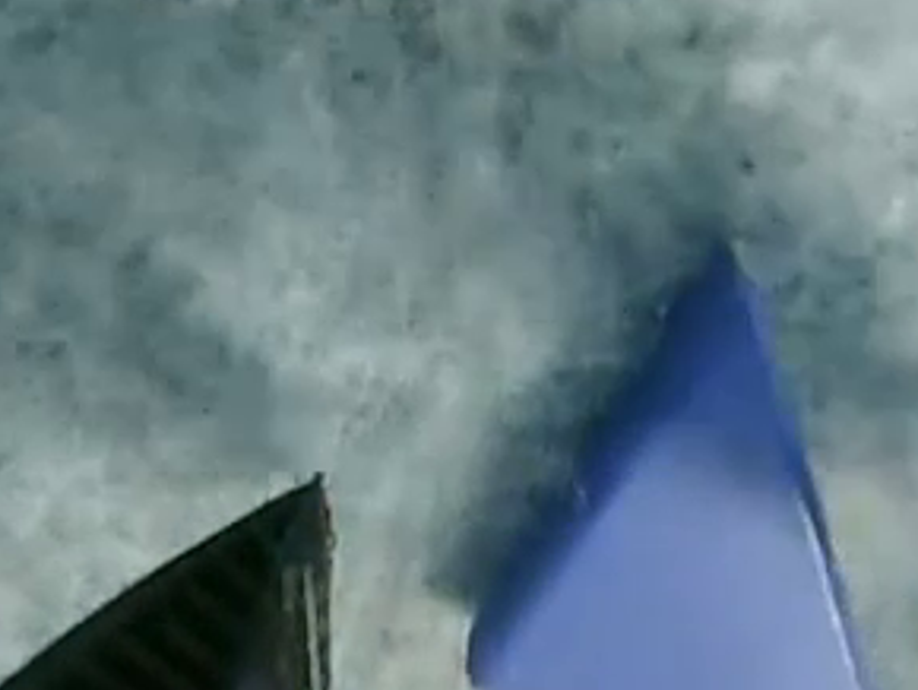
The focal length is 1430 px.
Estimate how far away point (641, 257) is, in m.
0.117
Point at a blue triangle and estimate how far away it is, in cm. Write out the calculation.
Location: (688, 587)
Edge pixels: (471, 646), (830, 542)
Size in pixels = sqrt((830 - 471)^2 + (646 - 542)^2) = 374 px
True size ≈ 3.3 cm
Distance = focal length * true size / size in pixels = 1430 * 3.3 / 374 = 12.6 cm
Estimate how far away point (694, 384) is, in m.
0.116
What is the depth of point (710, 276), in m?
0.117
